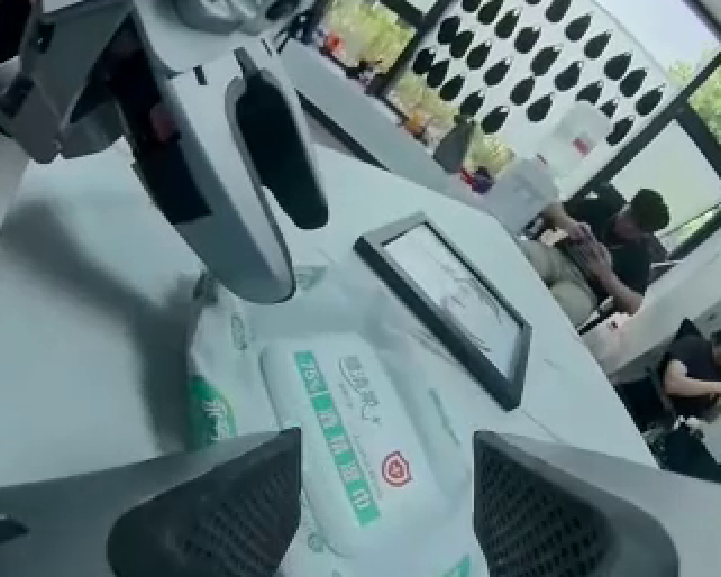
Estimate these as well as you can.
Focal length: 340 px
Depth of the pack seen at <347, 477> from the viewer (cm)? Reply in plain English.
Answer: The depth is 13.6 cm.
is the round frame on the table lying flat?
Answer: the frame is lying on the table, but it's rectangular, not round.
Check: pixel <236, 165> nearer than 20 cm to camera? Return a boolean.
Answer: true
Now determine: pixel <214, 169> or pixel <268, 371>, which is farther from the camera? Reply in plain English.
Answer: Farther: pixel <268, 371>
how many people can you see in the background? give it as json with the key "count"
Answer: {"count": 2}
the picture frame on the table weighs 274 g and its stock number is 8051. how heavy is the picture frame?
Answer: 274 g
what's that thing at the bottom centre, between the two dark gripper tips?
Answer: it's a soft pack of 75% alcohol wipes.
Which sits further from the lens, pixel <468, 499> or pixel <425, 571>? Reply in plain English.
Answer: I'd go with pixel <468, 499>.
